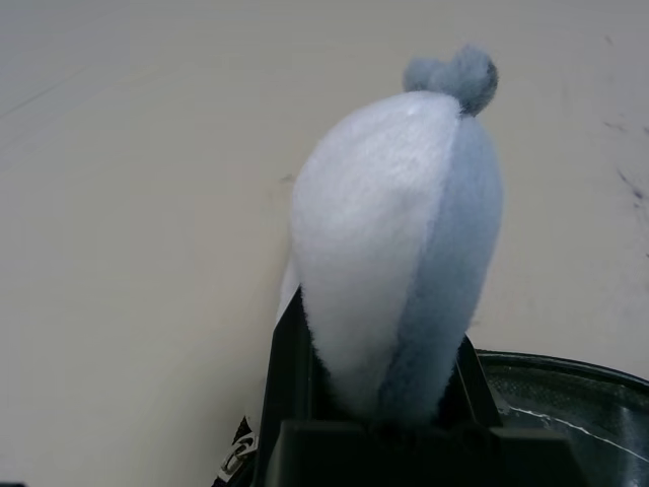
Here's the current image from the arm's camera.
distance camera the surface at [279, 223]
~214mm

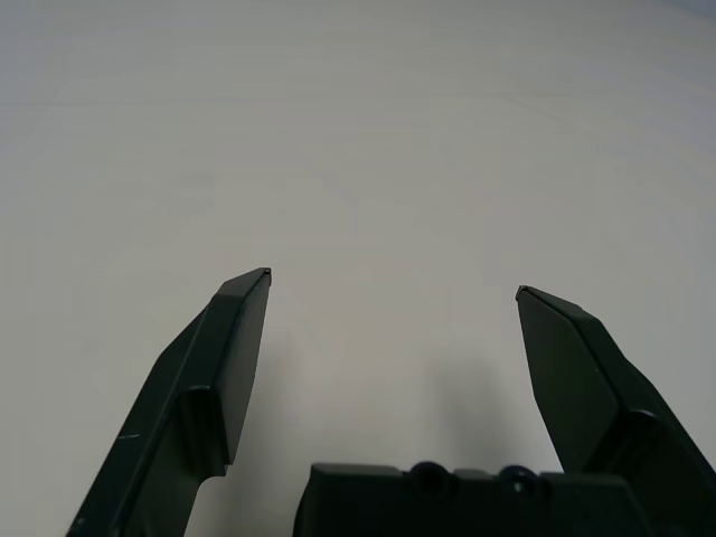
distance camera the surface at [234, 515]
~152mm

